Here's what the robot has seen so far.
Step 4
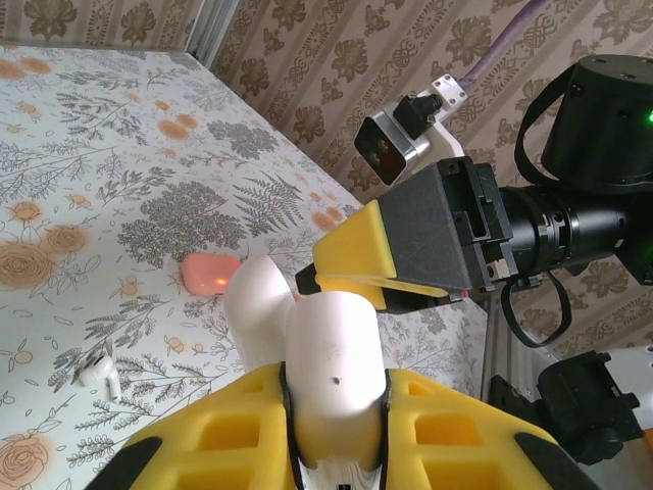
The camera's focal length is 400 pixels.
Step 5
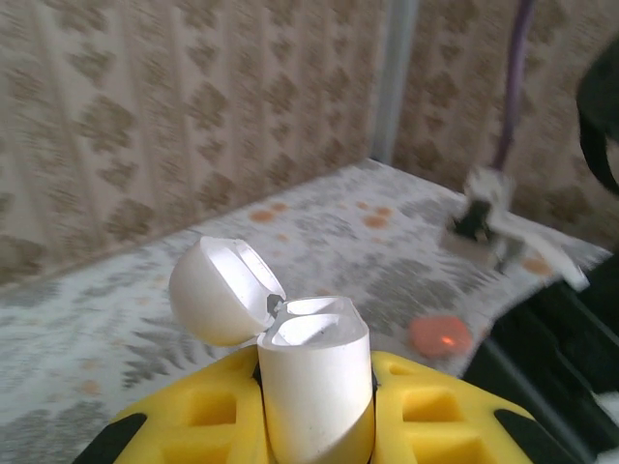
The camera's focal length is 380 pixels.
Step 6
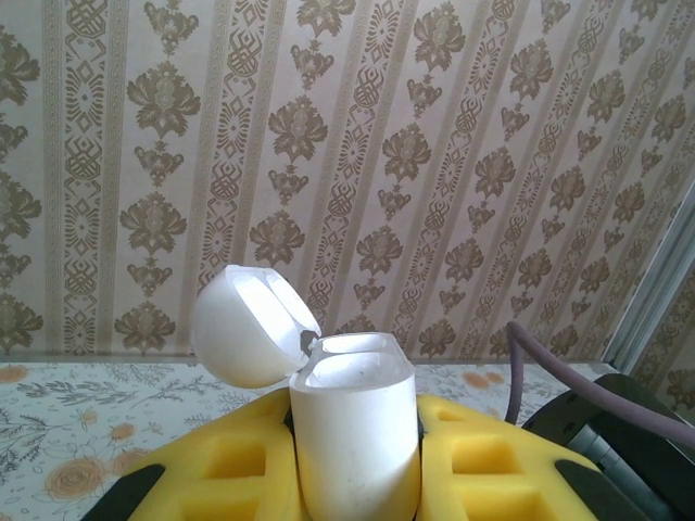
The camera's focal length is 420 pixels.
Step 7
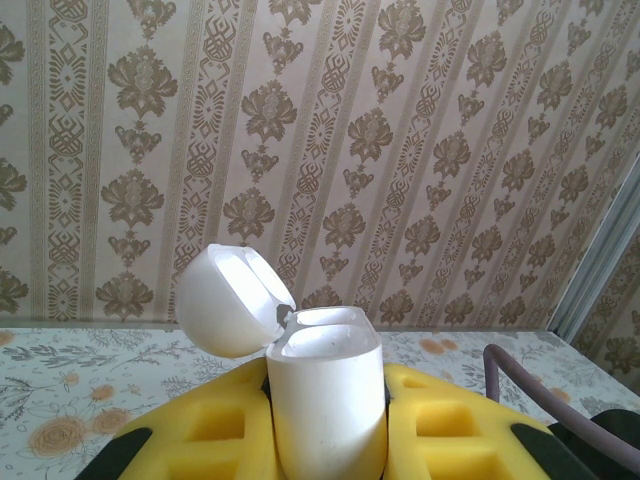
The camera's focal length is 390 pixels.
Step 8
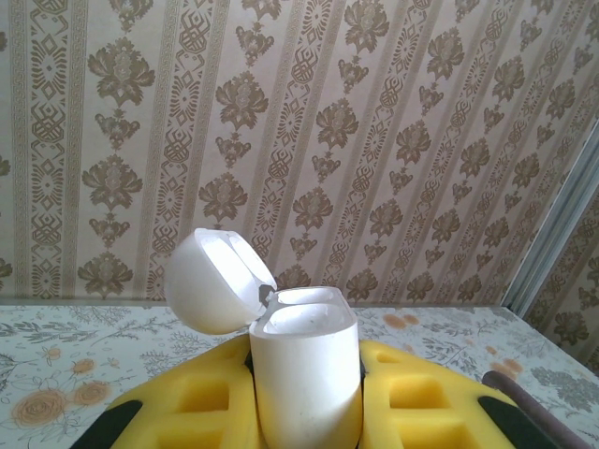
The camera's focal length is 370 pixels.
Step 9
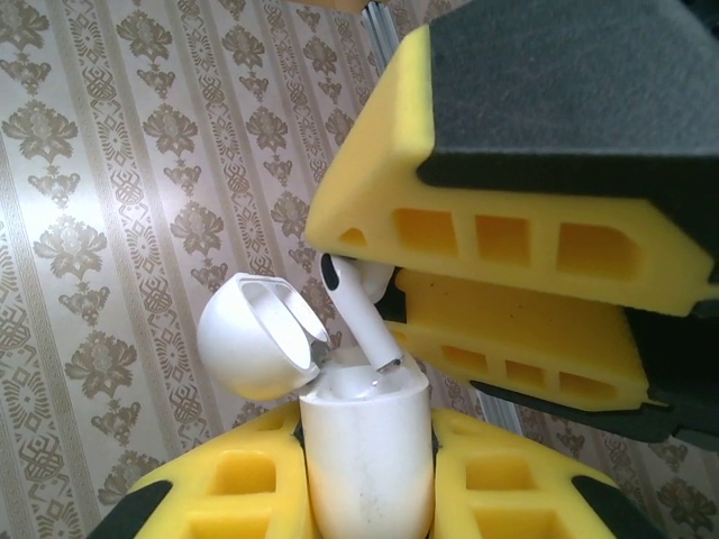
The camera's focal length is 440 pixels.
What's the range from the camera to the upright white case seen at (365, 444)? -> 6.5 cm
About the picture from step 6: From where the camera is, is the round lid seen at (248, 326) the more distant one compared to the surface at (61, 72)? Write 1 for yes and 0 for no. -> 0
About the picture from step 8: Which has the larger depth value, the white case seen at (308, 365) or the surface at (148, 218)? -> the surface at (148, 218)
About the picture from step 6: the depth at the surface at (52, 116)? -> 40.5 cm
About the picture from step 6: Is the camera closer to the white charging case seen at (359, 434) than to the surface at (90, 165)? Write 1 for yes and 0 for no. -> 1
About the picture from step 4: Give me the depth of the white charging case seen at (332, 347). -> 7.9 cm
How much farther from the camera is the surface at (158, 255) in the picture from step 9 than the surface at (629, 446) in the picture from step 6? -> 36.6 cm
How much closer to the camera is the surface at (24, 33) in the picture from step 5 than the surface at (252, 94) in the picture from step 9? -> 28.3 cm
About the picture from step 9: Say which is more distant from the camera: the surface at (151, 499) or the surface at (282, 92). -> the surface at (282, 92)
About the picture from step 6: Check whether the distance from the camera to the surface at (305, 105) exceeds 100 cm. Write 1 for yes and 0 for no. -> 0
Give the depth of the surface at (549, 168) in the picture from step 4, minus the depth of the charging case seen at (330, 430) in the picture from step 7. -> 16.2 cm
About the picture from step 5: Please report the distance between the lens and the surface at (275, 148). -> 67.3 cm
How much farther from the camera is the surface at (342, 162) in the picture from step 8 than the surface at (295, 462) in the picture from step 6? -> 48.5 cm
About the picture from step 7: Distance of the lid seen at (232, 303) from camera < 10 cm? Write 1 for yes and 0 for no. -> 1
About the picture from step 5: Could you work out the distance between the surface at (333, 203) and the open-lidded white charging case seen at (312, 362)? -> 59.2 cm
